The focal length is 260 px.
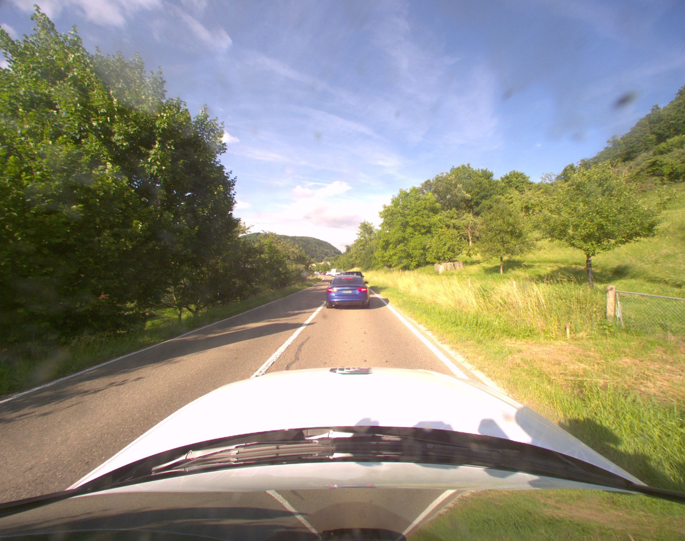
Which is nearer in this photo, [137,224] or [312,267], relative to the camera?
[137,224]

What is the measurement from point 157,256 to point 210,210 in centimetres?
232

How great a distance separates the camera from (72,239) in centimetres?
574

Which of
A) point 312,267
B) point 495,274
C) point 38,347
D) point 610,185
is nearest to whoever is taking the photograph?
point 38,347

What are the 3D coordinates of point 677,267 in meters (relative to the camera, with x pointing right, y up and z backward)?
(13.12, 0.14, -9.84)

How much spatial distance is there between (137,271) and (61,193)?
8.43 feet

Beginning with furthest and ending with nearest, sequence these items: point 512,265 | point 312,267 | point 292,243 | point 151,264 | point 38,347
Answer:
1. point 312,267
2. point 292,243
3. point 512,265
4. point 151,264
5. point 38,347

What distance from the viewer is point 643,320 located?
6.09 metres

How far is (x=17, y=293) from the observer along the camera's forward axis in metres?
5.30

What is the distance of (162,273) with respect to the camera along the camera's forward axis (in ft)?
24.6

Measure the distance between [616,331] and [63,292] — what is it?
1226cm

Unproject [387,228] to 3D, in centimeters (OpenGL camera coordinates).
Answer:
(629, 579, -3548)

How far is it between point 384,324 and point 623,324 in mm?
5721

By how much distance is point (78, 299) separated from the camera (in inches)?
225

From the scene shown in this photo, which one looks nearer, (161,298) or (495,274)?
(161,298)

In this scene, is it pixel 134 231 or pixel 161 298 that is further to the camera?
pixel 161 298

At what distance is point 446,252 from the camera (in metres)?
25.8

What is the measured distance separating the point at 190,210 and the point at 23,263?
14.0ft

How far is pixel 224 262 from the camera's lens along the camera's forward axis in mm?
13914

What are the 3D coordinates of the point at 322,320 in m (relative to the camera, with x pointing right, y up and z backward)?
(-0.63, -1.54, -8.08)

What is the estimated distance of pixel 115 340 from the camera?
5589 millimetres

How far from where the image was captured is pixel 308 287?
26.7 metres

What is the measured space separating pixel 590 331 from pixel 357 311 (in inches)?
256
